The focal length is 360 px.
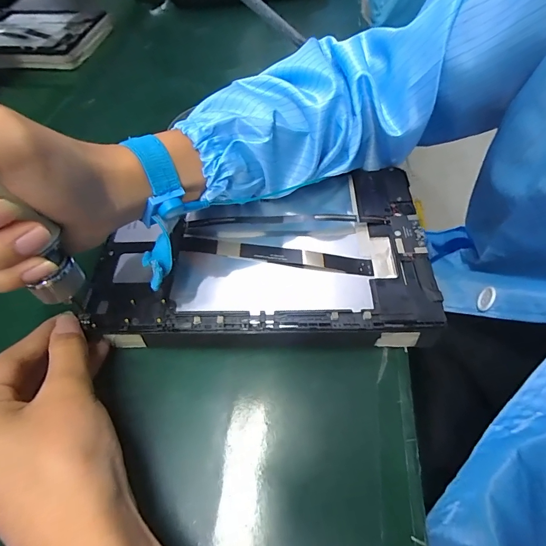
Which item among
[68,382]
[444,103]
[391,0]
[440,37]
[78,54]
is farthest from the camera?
[391,0]

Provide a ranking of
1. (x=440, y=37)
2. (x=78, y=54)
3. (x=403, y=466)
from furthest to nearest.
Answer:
1. (x=78, y=54)
2. (x=440, y=37)
3. (x=403, y=466)

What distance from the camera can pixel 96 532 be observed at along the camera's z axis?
0.14 meters

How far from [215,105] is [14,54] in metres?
0.48

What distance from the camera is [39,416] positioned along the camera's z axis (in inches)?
6.47

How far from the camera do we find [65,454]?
0.15m

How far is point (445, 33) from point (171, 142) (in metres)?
0.18

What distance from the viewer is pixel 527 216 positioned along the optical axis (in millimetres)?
244

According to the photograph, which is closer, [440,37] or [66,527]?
[66,527]

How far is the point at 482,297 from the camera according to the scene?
284 millimetres

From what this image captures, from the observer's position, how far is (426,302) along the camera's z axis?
228mm

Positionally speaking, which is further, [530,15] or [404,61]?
[404,61]

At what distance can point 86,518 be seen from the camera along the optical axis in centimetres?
14.3

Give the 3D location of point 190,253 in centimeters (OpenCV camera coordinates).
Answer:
(-6.2, -1.5, 26.6)

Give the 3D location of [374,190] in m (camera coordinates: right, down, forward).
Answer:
(0.084, -0.068, 0.293)

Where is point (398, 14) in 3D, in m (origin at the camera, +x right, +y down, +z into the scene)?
(0.336, -0.690, 0.950)

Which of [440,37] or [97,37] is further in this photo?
[97,37]

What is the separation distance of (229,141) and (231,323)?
0.12 metres

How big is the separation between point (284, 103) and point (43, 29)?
0.53m

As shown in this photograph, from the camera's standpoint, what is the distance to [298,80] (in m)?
0.26

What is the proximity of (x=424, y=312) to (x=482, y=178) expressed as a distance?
15.0 centimetres

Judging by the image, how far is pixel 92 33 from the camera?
54.8 cm

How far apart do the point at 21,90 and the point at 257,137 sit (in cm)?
54.0
